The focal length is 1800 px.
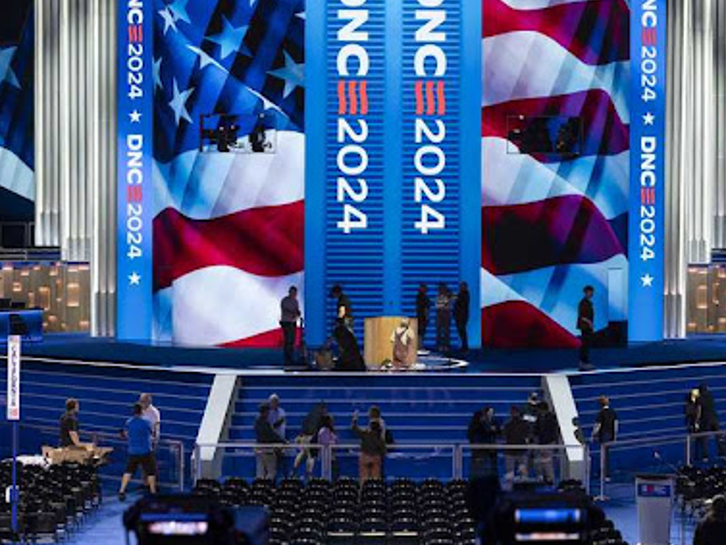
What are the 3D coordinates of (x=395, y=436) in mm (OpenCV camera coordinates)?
(521, 2603, 28570)

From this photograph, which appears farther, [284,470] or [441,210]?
[441,210]

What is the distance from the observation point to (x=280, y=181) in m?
34.7

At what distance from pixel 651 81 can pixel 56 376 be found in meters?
13.6

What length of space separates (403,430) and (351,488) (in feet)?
25.0

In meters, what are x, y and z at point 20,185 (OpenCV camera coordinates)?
(-8.89, -2.25, 46.89)

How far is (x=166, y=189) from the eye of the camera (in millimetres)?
35447

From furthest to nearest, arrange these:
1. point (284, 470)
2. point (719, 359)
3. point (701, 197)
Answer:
1. point (701, 197)
2. point (719, 359)
3. point (284, 470)

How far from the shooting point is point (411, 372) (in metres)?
29.5

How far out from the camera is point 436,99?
3465cm

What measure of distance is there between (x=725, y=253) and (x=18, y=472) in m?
23.8

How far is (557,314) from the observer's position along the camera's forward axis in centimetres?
3512

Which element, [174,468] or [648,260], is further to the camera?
[648,260]

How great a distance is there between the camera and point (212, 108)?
34.6m

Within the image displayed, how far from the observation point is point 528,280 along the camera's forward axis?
3504 cm

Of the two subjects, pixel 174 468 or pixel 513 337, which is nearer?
pixel 174 468

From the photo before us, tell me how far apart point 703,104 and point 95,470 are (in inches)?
745

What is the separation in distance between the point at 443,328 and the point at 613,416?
766 cm

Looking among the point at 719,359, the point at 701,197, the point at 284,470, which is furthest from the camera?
the point at 701,197

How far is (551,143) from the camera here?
34.7 m

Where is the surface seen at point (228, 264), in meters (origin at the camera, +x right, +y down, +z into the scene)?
(-2.62, -0.15, 35.07)

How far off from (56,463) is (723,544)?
1217 cm

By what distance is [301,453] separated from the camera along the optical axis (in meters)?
24.7
